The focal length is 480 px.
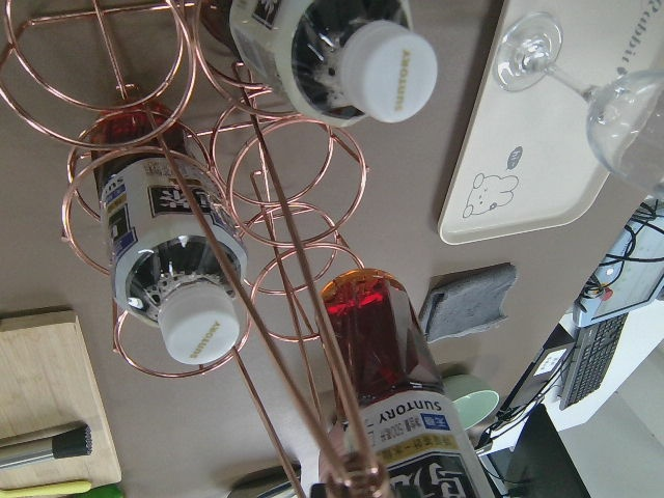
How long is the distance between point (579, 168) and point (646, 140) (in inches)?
10.59

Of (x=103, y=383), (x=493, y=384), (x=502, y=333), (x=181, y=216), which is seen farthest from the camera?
(x=493, y=384)

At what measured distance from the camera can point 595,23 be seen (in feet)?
1.430

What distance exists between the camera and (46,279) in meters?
0.418

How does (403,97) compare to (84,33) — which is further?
(84,33)

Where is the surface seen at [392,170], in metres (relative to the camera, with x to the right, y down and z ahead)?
(0.059, -0.079, 0.470)

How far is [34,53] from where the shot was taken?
30.6 cm

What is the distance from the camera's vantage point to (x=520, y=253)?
2.110 feet

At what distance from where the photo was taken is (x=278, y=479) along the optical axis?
2.682 ft

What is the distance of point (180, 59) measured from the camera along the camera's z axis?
326 millimetres

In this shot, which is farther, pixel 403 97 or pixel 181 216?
pixel 181 216

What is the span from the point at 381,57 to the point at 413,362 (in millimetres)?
154

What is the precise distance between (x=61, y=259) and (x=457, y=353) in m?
0.581

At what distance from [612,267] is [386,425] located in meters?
0.809

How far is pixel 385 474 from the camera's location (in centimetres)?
15.5

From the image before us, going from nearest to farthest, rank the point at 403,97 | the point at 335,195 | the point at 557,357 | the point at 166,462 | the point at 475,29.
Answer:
the point at 403,97
the point at 475,29
the point at 335,195
the point at 166,462
the point at 557,357

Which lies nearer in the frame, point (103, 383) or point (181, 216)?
point (181, 216)

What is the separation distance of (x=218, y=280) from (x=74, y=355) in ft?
1.011

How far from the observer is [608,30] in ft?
1.465

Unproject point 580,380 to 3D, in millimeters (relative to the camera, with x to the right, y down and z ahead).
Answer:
(648, 336, 1260)

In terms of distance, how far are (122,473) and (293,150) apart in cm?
53.0

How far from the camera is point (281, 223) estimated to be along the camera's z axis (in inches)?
18.37

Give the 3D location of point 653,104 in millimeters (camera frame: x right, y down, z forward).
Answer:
(207, -95, 310)
